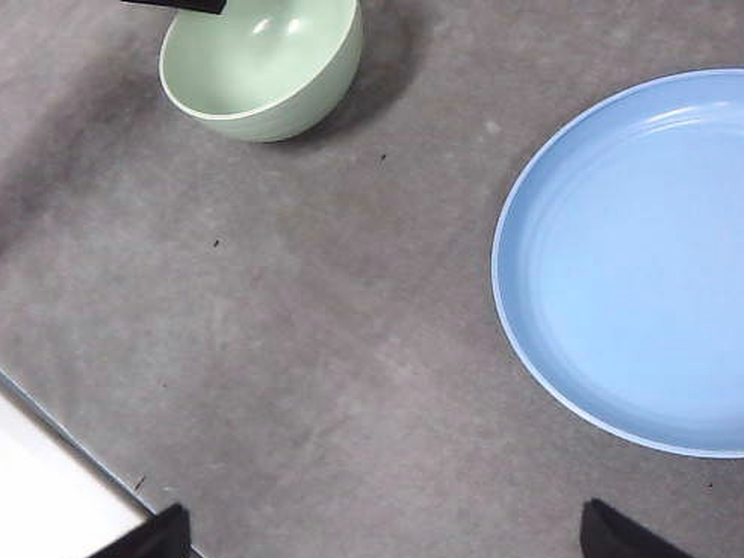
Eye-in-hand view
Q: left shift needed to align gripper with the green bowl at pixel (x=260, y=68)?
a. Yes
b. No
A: a
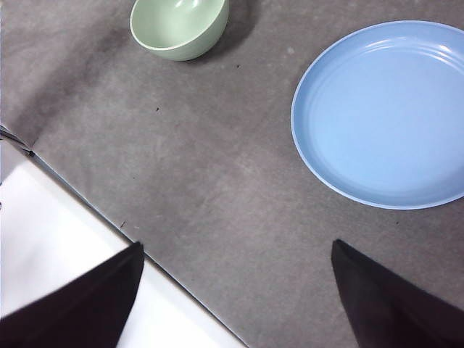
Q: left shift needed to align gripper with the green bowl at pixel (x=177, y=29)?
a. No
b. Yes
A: b
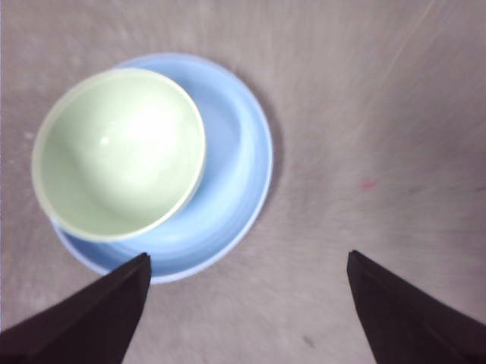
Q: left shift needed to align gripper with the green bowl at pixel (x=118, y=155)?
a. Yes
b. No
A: a
